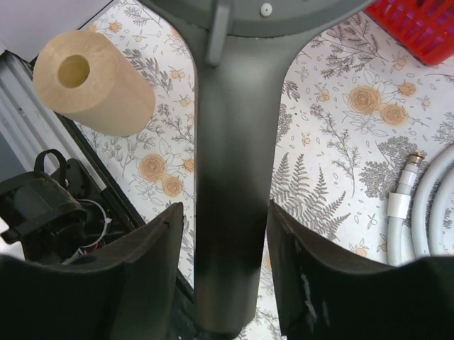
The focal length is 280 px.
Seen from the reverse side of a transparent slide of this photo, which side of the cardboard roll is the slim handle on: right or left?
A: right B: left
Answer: B
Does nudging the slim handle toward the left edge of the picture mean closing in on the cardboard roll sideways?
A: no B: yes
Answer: B
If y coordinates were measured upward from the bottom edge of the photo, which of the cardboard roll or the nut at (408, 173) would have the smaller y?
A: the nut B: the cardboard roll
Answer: A
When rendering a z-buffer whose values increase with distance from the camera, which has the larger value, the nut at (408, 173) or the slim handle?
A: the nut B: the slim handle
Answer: A
